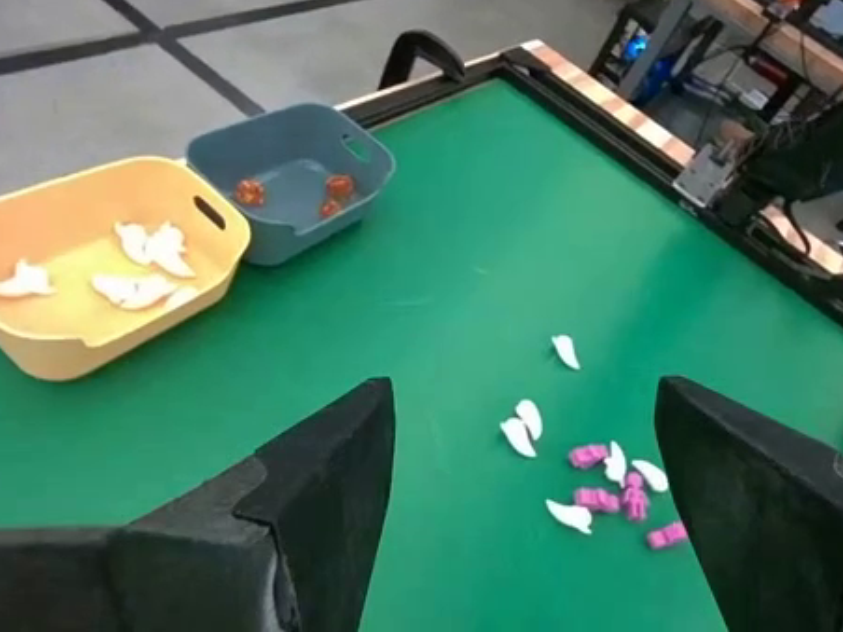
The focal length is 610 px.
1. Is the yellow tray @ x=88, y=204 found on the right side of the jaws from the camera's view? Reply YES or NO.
NO.
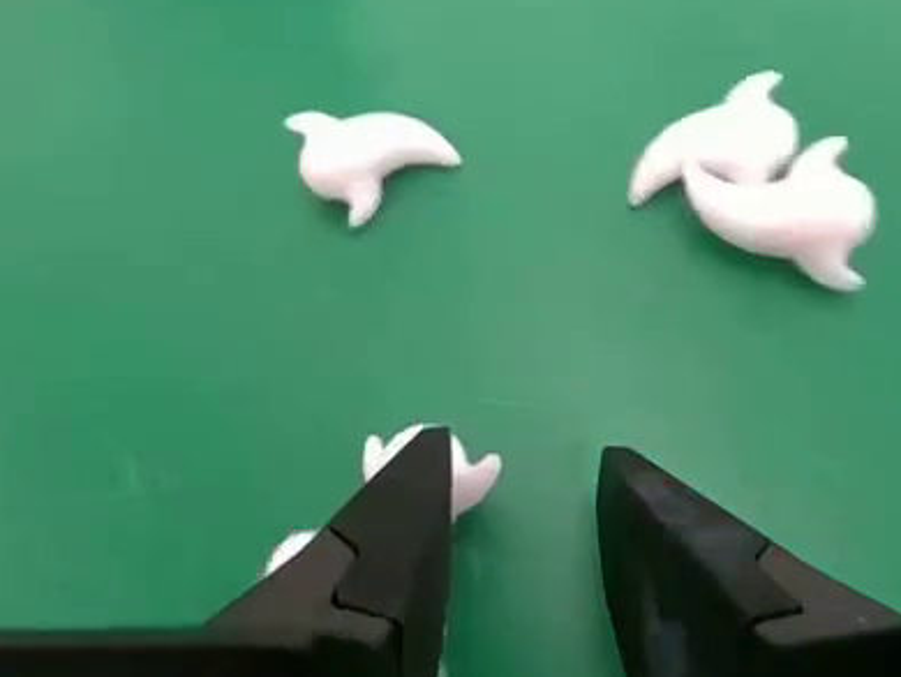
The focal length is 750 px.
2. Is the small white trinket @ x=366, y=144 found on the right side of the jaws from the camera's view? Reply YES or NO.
NO.
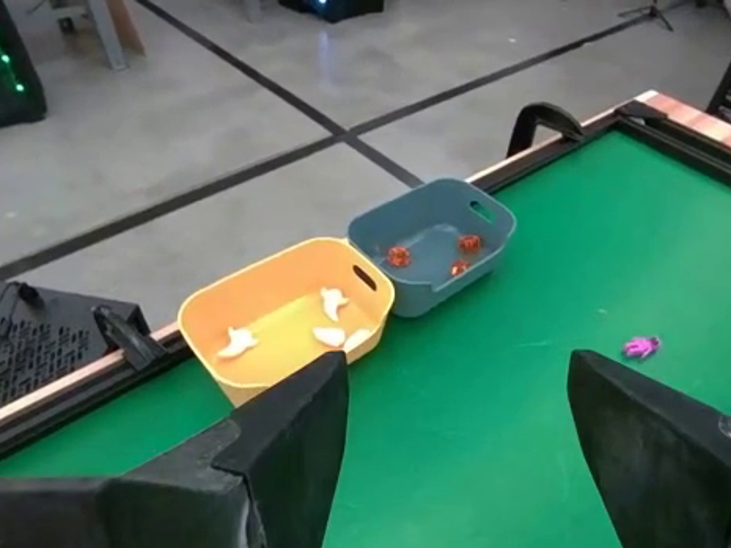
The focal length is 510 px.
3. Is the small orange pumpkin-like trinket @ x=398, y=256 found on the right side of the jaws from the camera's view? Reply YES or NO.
NO.
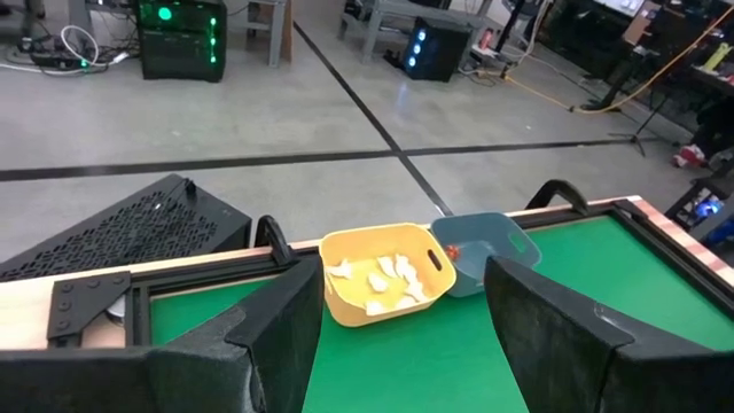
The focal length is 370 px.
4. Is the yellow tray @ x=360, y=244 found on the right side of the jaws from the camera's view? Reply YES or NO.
NO.
